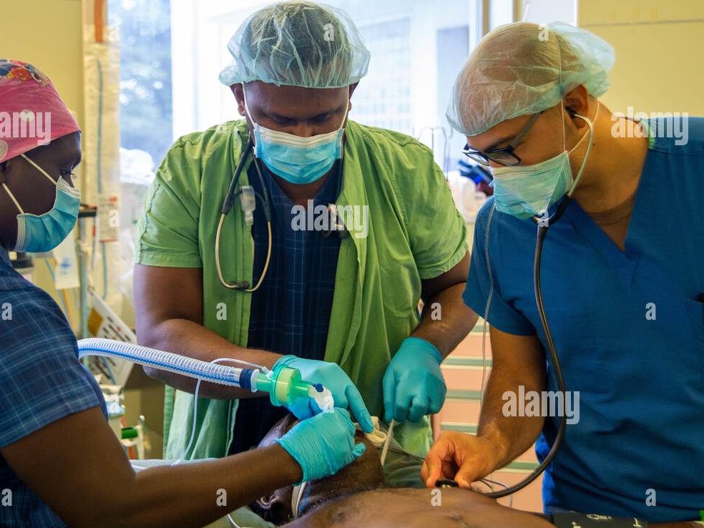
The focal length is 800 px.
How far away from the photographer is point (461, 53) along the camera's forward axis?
462 cm

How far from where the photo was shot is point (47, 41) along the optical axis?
3.25 meters

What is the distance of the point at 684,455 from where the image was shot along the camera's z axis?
1.38 meters

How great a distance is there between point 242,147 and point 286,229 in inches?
8.5

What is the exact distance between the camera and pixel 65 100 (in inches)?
129

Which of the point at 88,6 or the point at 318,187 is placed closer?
the point at 318,187

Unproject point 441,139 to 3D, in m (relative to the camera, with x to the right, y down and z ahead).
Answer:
(0.49, -0.68, 4.38)

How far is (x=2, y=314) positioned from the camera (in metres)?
1.08

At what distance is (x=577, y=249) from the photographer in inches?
58.3

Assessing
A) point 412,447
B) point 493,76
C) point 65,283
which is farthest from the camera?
point 65,283

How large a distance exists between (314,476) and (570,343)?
20.3 inches

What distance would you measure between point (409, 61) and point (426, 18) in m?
0.26

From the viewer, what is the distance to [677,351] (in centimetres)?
138

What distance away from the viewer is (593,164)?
1423mm

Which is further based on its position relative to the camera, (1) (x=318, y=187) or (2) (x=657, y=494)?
(1) (x=318, y=187)

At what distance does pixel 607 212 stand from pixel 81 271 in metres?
2.44

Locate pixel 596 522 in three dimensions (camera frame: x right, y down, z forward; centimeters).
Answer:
(40, 43, 134)

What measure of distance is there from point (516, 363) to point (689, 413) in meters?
0.33

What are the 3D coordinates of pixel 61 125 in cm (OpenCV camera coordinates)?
(-47, -22, 128)

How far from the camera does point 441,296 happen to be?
191cm

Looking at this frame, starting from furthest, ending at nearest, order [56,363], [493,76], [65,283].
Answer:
[65,283] > [493,76] > [56,363]

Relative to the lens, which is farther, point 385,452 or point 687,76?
point 687,76

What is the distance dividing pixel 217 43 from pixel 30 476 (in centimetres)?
316
